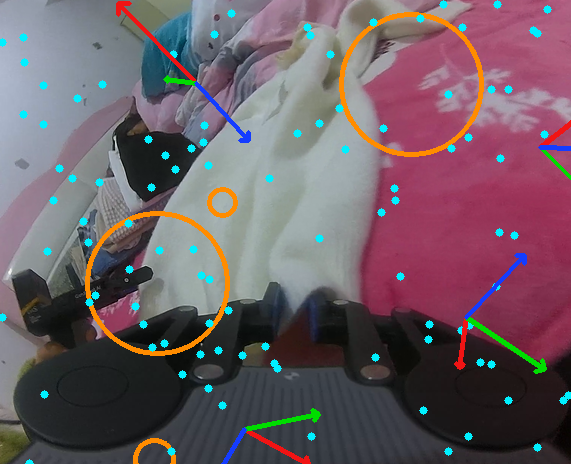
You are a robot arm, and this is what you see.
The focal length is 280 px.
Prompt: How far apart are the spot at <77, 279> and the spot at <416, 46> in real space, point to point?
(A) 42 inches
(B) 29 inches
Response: A

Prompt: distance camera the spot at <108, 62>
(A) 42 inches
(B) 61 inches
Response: B

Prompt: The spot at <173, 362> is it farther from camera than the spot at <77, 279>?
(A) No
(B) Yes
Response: A

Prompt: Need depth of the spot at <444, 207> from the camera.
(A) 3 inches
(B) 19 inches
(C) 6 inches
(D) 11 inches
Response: C

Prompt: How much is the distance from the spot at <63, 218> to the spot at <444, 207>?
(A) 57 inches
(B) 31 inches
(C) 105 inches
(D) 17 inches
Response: A

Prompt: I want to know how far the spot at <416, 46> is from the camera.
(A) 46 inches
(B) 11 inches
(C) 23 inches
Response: B

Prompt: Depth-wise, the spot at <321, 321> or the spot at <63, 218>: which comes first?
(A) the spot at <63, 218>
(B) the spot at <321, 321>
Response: B

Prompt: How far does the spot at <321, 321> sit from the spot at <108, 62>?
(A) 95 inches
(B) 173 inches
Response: A

